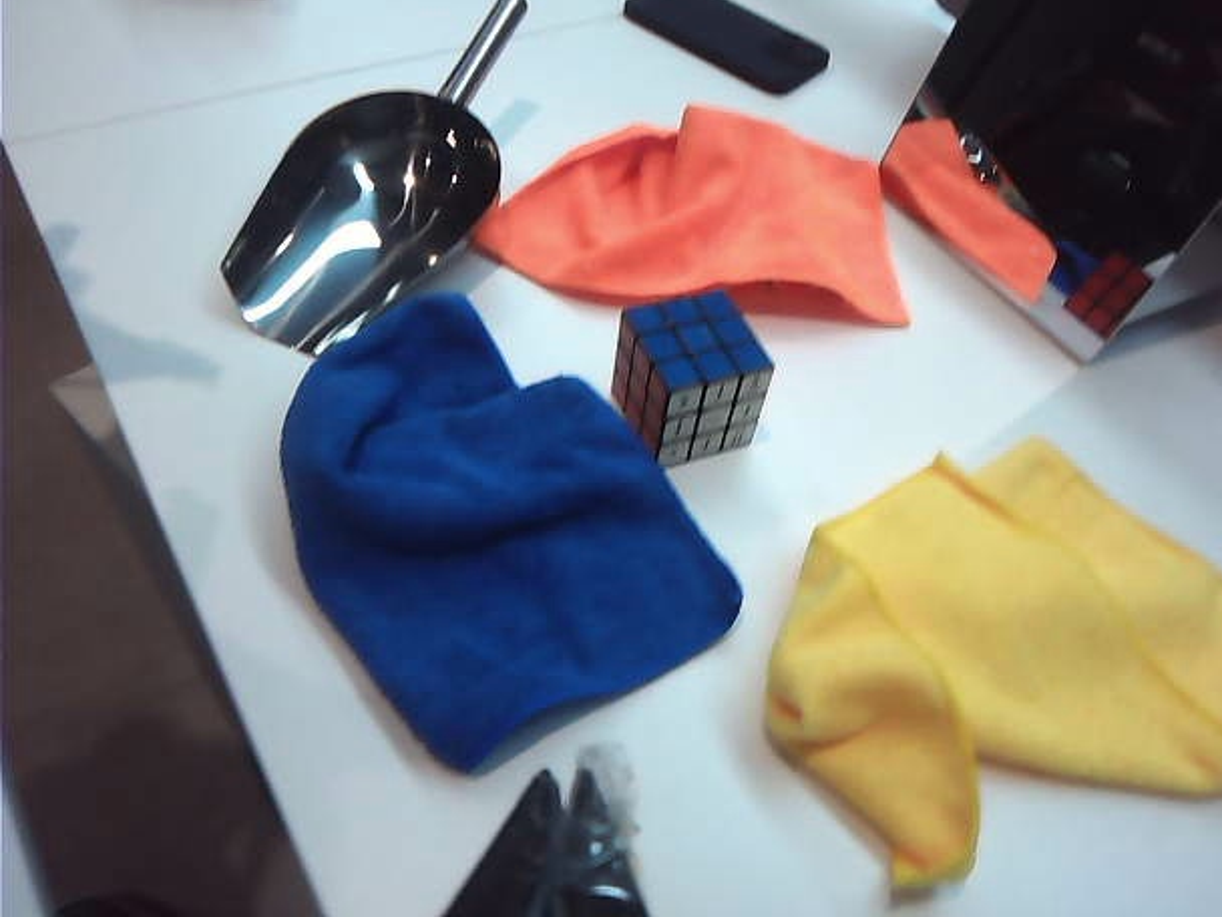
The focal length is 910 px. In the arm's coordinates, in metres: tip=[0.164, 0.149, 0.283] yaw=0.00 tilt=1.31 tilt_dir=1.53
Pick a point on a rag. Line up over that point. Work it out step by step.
Rag: at (493, 523)
Where the gripper would land: below the image
Gap right in the image ≈ -0.032 m
Gap up in the image ≈ 0.199 m
Image right, in the arm's axes = (cos(yaw), sin(yaw)) = (cos(0.00), sin(0.00)) = (1.000, 0.000)
Image up, in the arm's axes = (-sin(yaw), cos(yaw)) = (0.000, 1.000)
Move = gap right · image right + gap up · image up = -0.032 · (1.000, 0.000) + 0.199 · (0.000, 1.000) = (-0.032, 0.199) m
New position = tip + move = (0.164, 0.149) + (-0.032, 0.199) = (0.132, 0.348) m
Distance to move = √((-0.032)² + 0.199²) = 0.202 m
Already lined up (within 0.02 m)? 0.202 ≥ 0.02, so no
